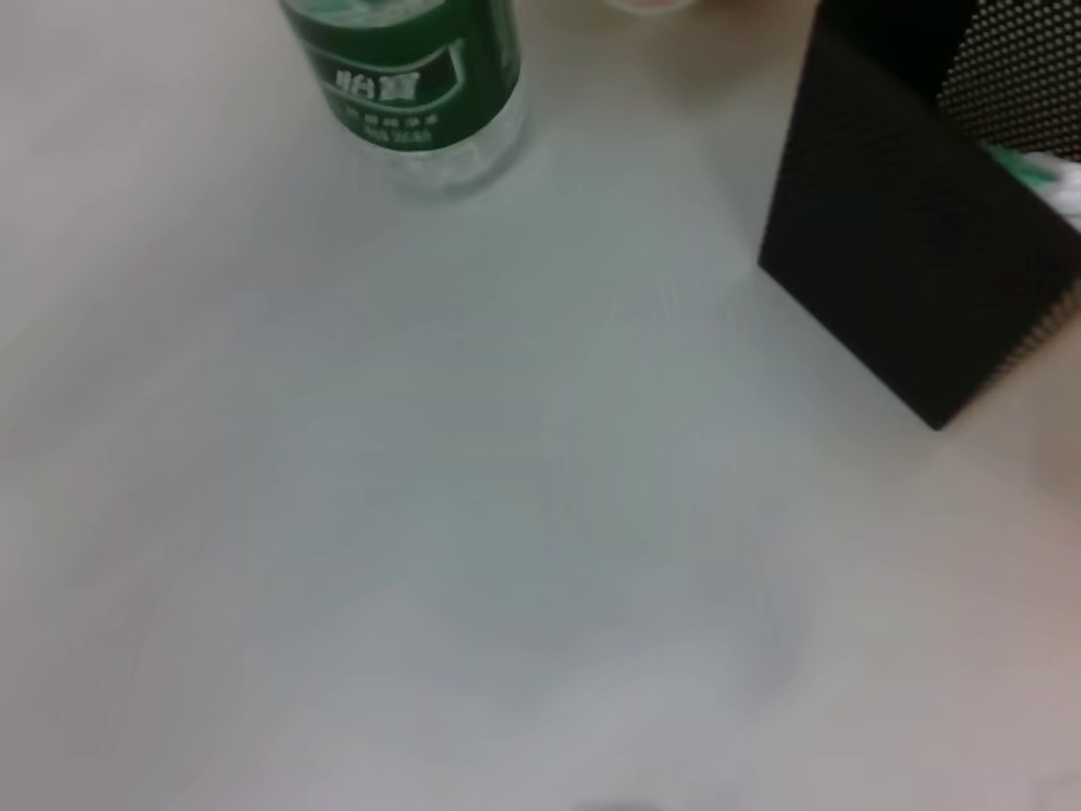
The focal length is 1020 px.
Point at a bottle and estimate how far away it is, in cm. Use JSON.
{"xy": [406, 75], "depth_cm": 26.3}
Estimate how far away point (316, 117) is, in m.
0.336
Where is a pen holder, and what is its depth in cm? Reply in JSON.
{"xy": [931, 220], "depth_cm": 21.7}
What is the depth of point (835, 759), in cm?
26.1
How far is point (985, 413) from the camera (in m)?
0.285
